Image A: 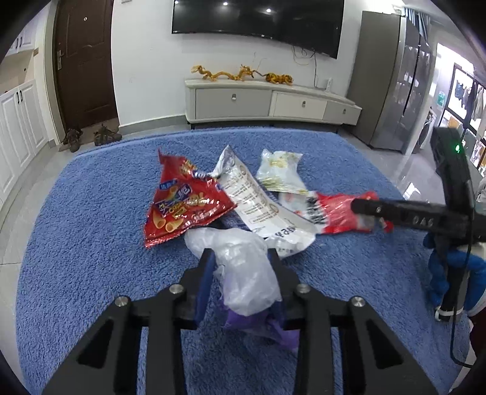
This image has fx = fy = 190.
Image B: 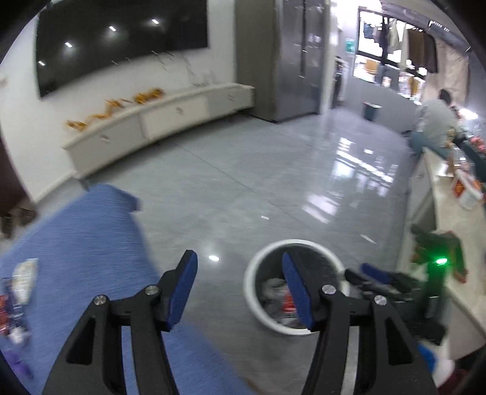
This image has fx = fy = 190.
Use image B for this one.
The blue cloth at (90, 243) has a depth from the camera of two hundred twenty-one millimetres.
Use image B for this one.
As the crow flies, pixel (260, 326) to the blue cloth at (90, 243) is five hundred fifty-four millimetres.
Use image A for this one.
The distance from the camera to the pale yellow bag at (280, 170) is two hundred nine millimetres.
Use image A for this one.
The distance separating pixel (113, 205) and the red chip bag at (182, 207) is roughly ninety-eight millimetres.
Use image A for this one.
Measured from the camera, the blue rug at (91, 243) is one hundred thirty-nine millimetres away.
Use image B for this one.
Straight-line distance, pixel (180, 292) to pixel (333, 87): three thousand one hundred eighty-four millimetres.
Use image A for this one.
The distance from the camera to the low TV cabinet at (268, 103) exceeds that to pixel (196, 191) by one thousand one hundred forty-six millimetres.
